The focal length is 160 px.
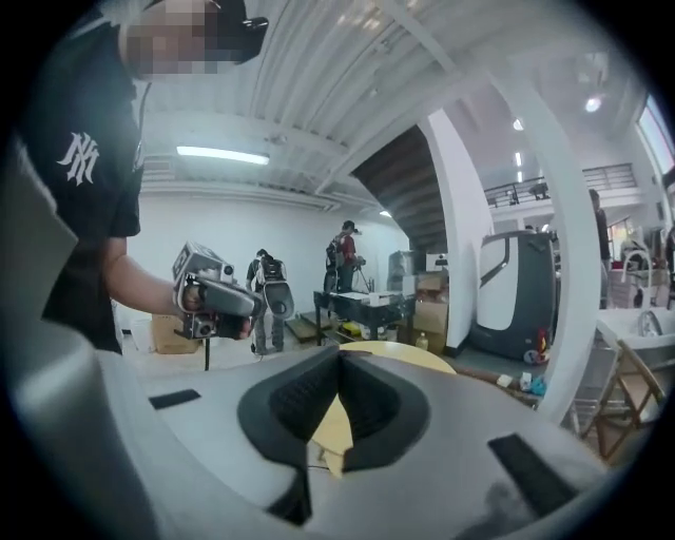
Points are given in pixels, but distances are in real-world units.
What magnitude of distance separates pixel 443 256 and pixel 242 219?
11.202ft

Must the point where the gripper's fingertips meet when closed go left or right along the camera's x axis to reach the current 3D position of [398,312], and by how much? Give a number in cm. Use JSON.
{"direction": "right", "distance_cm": 45.5}

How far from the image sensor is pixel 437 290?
164.0 centimetres

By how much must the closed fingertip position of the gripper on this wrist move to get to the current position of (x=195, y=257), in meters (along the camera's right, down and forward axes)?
(-0.212, -0.069, 0.092)

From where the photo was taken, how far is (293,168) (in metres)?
2.323

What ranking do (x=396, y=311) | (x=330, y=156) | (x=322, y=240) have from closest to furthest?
1. (x=396, y=311)
2. (x=330, y=156)
3. (x=322, y=240)

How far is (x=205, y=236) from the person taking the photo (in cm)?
239.9

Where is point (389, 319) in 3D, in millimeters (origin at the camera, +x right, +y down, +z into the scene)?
(367, 360, 1072)

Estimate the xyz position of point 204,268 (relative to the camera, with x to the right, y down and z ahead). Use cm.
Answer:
(-21.7, 0.0, 21.6)

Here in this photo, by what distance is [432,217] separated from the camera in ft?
8.163

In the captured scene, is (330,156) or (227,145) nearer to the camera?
(227,145)

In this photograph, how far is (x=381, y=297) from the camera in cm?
129.5

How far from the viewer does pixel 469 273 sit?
1277mm

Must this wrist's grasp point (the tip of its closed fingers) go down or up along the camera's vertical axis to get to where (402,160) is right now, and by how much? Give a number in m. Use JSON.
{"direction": "up", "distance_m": 1.578}

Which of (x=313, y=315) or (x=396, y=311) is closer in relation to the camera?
(x=396, y=311)

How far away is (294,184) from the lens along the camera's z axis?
2990mm

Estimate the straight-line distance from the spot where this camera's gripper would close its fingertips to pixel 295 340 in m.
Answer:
2.618

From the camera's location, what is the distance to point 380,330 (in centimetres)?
157.2

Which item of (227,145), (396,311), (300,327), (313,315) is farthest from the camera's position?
(313,315)

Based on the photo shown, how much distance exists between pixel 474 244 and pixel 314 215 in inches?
121.33

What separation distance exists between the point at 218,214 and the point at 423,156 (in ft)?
11.510

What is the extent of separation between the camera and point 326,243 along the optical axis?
368.2 centimetres

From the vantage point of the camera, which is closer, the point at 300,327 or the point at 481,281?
the point at 481,281

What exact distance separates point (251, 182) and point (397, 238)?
4.378 m

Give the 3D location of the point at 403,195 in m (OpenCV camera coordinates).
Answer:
(1.101, -1.216, 2.438)

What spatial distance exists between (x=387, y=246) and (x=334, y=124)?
12.151 ft

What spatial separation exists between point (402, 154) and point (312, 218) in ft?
7.453
